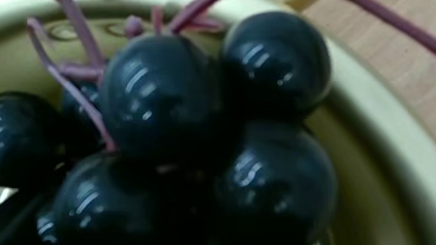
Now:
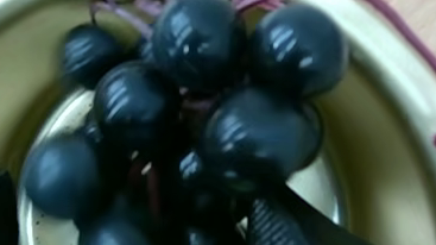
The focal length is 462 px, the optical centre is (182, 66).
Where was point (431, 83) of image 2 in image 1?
[411, 131]
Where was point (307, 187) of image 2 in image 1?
hidden
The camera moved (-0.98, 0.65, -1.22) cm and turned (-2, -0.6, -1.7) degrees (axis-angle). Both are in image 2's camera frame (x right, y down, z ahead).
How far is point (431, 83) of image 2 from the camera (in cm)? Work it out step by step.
Match in image 1: (411, 131)
Lens distortion: small
Corrected for the turn = (411, 131) rotated by (2, 0.6, 1.7) degrees = (414, 122)
Disparity in y = 122 - 83 = 39 px
Pixels from centre = 122 - 66 = 56 px
Depth = (focal length · move down - pixels from centre · move ahead) / disparity = (462 · 0.65 - 56 · (-1.22)) / 39 = (300.3 - (-68.32)) / 39 = 368.62 / 39 = 9.5 cm
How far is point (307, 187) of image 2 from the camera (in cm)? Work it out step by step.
Match in image 1: hidden, so can't triangulate
Estimated depth ≈ 16.1 cm
